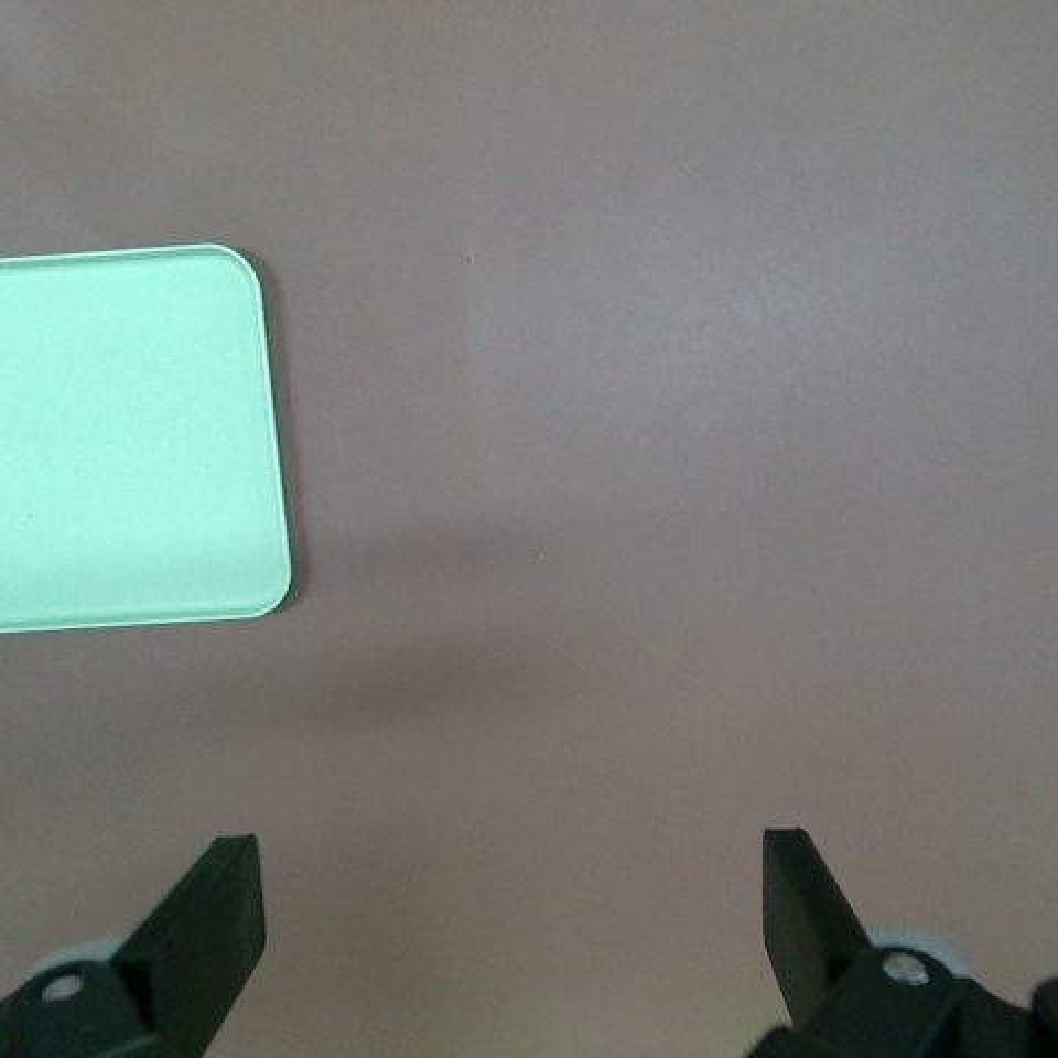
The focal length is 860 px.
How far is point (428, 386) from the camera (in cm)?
60.9
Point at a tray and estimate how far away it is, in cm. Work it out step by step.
Pixel: (71, 461)
Edges: (52, 257), (76, 626)
Size in pixels = √((76 - 52)² + (626 - 257)²) = 370 px
Real size ≈ 26.7 cm
Distance from the camera = focal length × real size / size in pixels = 860 × 26.7 / 370 = 62.1 cm
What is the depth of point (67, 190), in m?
0.592
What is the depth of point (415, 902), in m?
0.665
